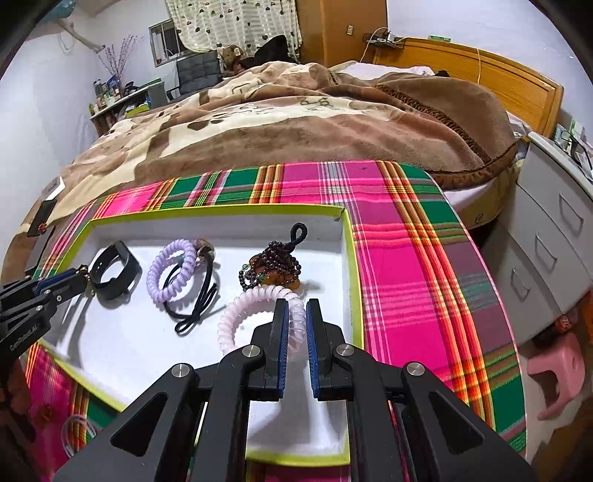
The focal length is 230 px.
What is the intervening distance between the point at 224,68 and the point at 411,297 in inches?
98.53

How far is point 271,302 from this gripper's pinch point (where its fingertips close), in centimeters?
1.9

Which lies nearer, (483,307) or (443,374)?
(443,374)

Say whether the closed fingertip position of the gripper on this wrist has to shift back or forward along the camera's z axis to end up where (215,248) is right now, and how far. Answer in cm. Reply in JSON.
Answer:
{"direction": "forward", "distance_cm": 4.9}

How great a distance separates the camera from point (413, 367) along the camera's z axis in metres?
0.060

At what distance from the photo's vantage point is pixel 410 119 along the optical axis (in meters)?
0.502

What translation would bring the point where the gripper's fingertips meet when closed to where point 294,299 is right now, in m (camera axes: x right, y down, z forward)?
(-0.001, -0.006, 0.006)

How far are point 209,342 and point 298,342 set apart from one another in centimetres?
5.7

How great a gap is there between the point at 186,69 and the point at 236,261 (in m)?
2.487

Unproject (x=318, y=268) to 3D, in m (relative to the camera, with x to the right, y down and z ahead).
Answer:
(0.017, 0.014, 0.161)

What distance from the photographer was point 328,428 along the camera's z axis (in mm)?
91

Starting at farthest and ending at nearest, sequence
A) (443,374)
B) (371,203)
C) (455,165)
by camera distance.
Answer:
1. (455,165)
2. (371,203)
3. (443,374)

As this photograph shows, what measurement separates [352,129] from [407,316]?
47.1cm

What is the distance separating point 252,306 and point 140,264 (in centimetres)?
12.3

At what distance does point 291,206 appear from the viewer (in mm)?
159

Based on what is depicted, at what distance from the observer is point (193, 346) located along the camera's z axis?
12.6 centimetres

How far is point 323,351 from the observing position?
0.239 feet

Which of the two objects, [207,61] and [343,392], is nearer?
[343,392]

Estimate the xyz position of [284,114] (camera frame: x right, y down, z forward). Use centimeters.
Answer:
(-2.9, -37.7, 56.1)

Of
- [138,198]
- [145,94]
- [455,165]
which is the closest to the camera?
[138,198]

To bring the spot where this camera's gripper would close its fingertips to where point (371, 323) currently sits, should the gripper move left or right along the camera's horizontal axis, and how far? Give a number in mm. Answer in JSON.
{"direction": "right", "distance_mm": 47}

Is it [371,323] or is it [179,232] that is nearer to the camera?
[371,323]

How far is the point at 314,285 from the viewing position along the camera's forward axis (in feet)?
0.498

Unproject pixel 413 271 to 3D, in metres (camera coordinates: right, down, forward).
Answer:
(0.088, 0.017, 0.153)

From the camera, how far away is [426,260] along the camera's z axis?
0.516ft

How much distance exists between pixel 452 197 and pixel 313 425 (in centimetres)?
48.1

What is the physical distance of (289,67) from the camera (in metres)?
0.934
